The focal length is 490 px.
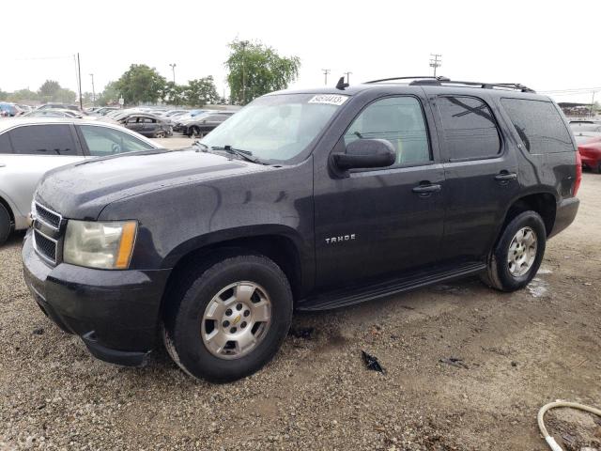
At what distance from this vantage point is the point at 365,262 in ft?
11.3

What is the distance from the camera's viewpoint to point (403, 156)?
3.62 m

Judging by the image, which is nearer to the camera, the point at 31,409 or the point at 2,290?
the point at 31,409

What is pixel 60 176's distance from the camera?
324 cm

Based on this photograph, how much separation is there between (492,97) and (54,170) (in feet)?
12.0

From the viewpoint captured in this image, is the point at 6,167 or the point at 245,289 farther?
the point at 6,167

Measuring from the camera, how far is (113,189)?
8.93 feet

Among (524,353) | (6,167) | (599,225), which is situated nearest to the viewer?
(524,353)

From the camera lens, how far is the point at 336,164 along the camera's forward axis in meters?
3.19

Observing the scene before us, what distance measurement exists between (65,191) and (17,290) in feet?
6.81

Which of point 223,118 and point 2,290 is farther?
point 223,118

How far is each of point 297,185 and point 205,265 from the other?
75cm

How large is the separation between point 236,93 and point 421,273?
2236 inches

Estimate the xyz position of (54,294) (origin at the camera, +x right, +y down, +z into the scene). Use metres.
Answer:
(-1.34, 0.38, 2.66)

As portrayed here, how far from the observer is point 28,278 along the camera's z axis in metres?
3.00

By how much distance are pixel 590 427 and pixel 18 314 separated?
408 cm

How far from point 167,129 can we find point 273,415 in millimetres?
26658

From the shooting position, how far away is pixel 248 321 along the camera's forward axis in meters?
3.02

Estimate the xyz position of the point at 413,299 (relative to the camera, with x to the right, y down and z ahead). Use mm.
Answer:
(1047, 682, 4516)

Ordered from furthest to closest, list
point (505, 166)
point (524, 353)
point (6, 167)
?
point (6, 167), point (505, 166), point (524, 353)

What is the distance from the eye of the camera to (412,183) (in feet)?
11.7

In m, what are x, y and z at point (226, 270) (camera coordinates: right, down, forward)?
(-0.42, 0.26, 2.81)

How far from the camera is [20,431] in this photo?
2.54 m
